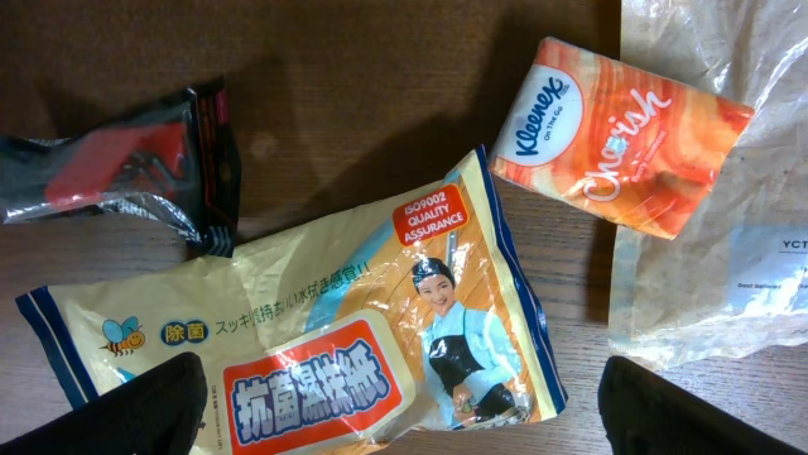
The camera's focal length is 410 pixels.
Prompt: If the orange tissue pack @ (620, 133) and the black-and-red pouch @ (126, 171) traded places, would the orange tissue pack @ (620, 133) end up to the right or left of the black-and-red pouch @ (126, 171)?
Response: left

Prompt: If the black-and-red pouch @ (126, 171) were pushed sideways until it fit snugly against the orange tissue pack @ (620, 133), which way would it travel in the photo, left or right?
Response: right

